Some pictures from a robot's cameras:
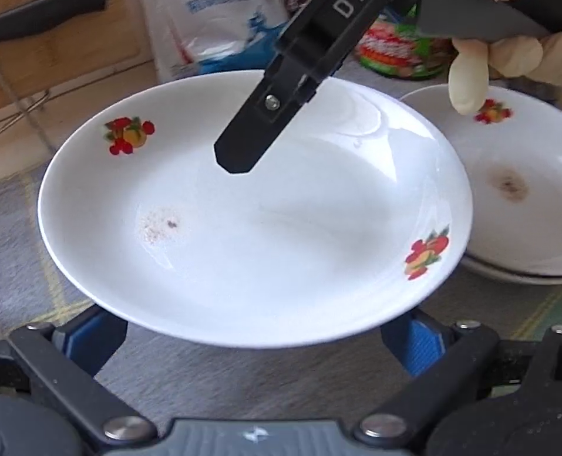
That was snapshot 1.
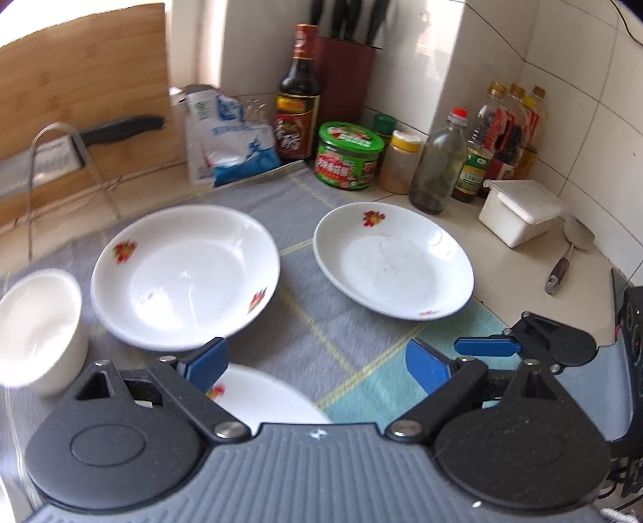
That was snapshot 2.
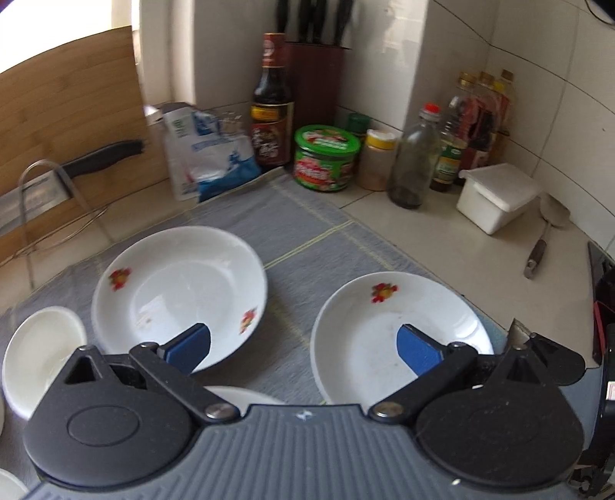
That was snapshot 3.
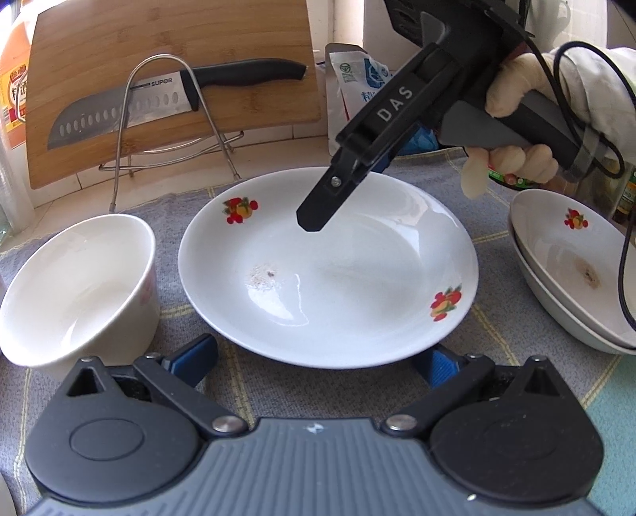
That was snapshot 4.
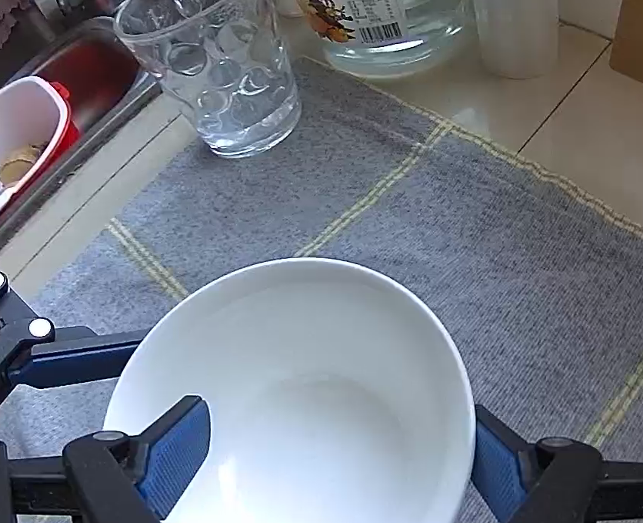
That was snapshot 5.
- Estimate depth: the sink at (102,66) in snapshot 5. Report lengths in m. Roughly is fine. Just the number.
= 0.48
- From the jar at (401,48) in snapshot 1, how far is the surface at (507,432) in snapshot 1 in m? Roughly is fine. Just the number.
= 0.39
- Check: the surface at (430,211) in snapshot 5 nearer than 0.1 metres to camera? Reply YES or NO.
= NO
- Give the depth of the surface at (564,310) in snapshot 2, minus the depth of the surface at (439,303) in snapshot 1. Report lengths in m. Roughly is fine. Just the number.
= 0.13
